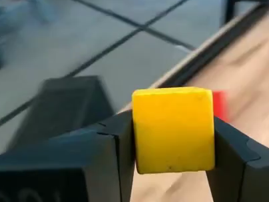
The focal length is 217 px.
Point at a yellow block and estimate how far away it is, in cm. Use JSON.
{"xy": [172, 128], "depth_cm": 8.3}
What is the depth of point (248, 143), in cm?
7.1
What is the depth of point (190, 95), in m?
0.084
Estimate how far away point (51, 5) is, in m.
3.023
